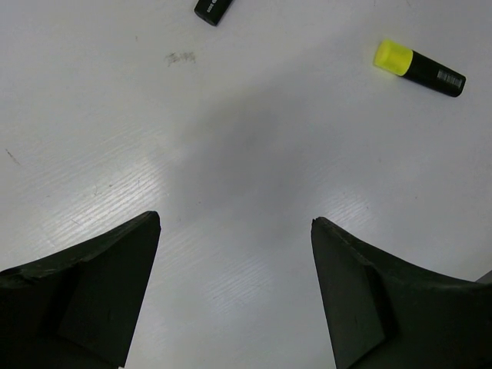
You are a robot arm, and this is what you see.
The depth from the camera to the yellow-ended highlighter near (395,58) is 12 inches.
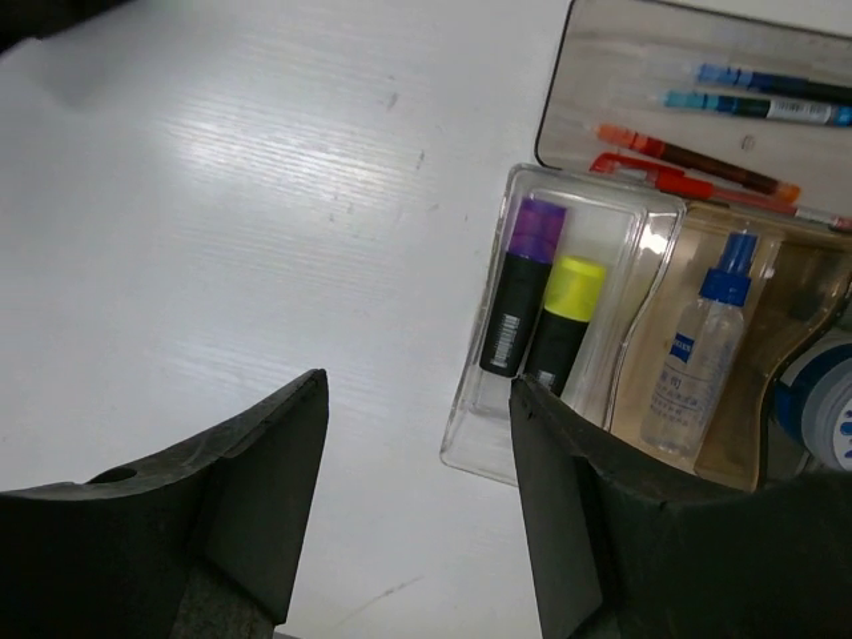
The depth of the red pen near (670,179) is 11 inches.
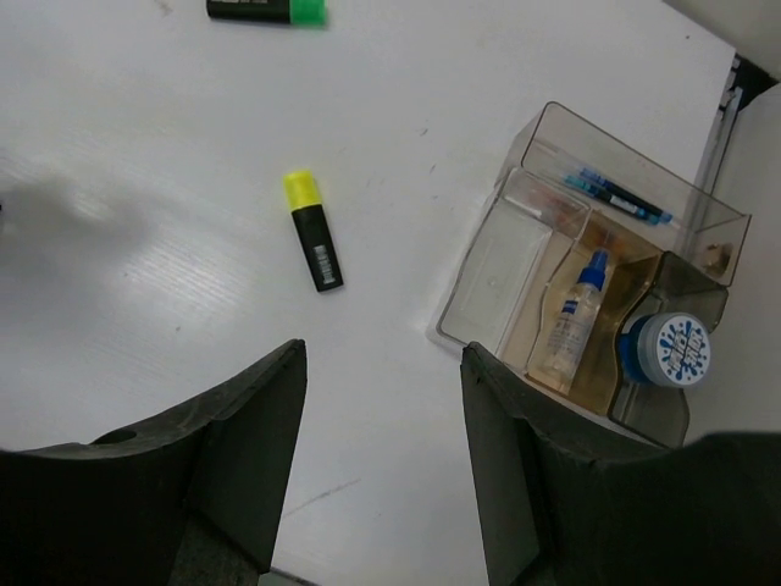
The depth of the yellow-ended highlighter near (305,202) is 16 inches.
